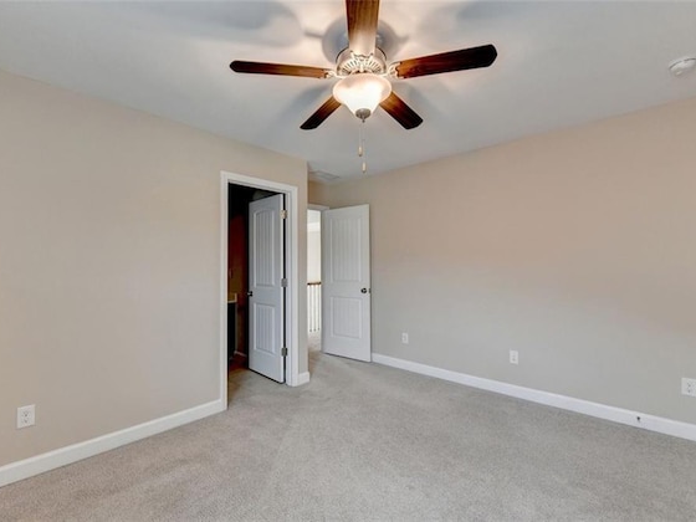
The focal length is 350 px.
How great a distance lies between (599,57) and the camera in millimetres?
1878

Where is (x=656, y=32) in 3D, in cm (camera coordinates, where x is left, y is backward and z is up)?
(-151, -168, 111)

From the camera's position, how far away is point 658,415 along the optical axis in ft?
8.15

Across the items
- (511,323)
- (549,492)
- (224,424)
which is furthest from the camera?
(511,323)

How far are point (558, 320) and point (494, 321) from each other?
55cm

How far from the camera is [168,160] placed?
2.62 meters

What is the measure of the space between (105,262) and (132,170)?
67 cm

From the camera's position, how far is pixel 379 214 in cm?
426

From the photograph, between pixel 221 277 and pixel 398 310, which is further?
pixel 398 310

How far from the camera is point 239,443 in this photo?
2.37 m

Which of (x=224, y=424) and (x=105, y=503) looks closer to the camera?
(x=105, y=503)

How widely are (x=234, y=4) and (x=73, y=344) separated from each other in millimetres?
2169

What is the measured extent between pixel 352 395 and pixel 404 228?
1926 mm

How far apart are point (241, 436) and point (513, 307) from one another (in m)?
2.54

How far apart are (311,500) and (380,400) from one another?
1.37m

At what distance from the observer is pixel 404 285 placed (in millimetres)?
4013

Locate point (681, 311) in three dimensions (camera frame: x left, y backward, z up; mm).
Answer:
(-2336, -2406, -352)

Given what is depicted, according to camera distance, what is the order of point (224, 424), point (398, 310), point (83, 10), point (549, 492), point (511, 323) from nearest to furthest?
point (83, 10) → point (549, 492) → point (224, 424) → point (511, 323) → point (398, 310)

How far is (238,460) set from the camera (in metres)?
2.16

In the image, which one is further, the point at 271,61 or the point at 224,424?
the point at 224,424

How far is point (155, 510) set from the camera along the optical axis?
1731 millimetres

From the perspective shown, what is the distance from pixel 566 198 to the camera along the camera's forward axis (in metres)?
2.88

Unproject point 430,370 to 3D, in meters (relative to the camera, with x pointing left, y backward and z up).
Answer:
(-0.90, -3.76, -1.20)
